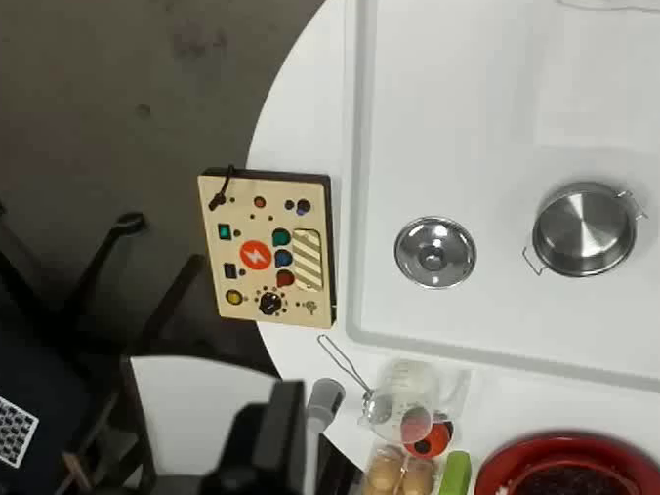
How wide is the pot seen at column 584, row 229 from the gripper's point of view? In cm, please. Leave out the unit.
10.2
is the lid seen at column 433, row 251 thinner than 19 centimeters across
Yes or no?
Yes.
